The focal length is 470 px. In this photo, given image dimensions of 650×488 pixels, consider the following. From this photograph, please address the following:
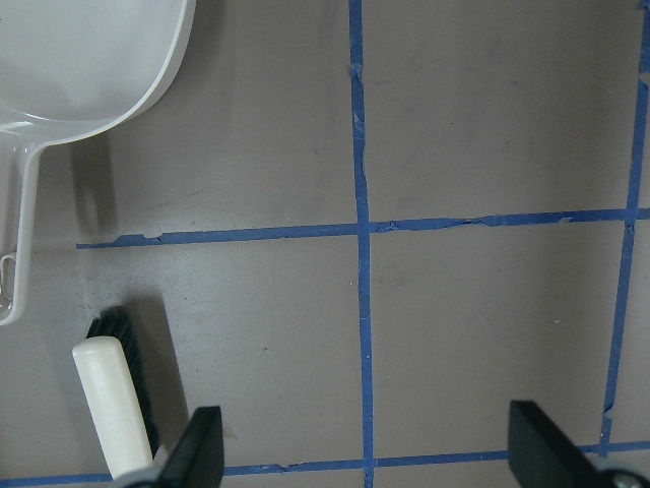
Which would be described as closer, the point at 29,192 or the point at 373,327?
the point at 29,192

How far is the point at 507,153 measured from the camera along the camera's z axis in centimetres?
40.2

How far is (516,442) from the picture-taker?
0.459 ft

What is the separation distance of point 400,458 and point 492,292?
7.50 inches

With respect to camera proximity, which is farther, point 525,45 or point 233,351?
point 233,351

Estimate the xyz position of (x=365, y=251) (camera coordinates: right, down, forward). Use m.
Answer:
(0.034, 0.007, 0.420)

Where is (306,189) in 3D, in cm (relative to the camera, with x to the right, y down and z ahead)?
(-1.8, -4.7, 40.5)

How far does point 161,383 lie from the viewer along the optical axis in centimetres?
44.6

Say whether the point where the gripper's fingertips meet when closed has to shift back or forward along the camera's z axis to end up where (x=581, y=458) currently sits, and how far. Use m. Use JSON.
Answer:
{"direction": "back", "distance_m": 0.049}

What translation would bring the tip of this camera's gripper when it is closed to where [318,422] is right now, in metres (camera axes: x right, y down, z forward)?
(-0.020, 0.116, 0.300)

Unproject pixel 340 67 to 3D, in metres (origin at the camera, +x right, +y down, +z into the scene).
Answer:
(0.011, -0.142, 0.382)

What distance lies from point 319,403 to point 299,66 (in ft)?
1.002

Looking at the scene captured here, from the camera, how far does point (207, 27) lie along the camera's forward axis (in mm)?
373

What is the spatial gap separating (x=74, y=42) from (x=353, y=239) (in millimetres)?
276

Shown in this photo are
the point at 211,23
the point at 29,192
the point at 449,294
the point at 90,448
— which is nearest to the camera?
the point at 29,192

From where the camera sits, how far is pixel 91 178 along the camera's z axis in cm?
40.0

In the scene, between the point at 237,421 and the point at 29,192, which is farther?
the point at 237,421

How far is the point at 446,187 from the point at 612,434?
0.308 m

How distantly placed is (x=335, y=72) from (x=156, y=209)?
0.623ft

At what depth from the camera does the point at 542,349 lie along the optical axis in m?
0.446

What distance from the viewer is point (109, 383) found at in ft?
1.266

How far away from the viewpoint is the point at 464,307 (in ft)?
1.426

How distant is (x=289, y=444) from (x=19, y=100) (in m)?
0.389

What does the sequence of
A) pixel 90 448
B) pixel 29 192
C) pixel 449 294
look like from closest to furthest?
1. pixel 29 192
2. pixel 449 294
3. pixel 90 448

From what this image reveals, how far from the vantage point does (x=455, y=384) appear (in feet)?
1.487

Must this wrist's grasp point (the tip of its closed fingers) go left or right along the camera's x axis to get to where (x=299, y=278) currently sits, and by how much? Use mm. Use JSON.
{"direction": "left", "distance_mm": 37}

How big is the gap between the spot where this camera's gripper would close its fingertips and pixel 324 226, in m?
0.264
